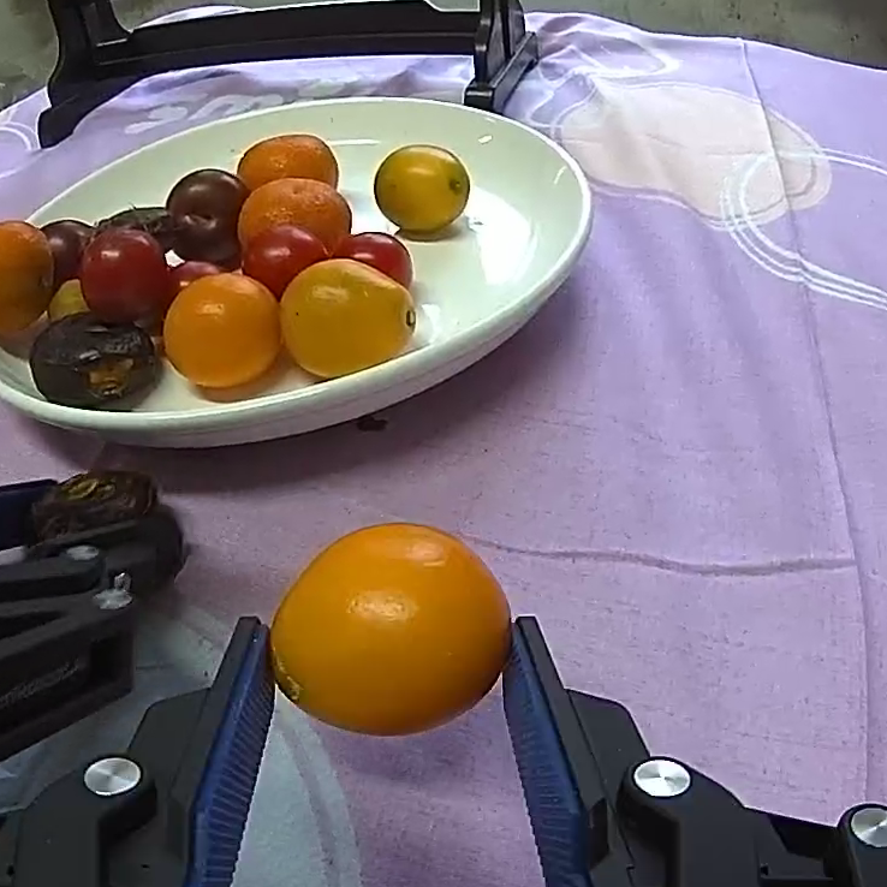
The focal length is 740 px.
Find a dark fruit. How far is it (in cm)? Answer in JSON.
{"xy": [88, 362], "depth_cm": 22.2}
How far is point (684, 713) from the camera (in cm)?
15.6
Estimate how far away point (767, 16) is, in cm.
80.9
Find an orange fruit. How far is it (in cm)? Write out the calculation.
Pixel: (388, 632)
Edge pixels: (311, 714), (472, 553)
Apparent size = sqrt((472 - 311)**2 + (714 - 553)**2) = 228 px
Physical size ~ 3.6 cm
Distance = focal length * physical size / apparent size = 740 * 3.6 / 228 = 11.7 cm
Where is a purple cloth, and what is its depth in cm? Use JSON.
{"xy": [869, 464], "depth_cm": 19.6}
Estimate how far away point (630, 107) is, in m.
0.38
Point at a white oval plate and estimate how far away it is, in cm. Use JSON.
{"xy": [482, 280], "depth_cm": 27.3}
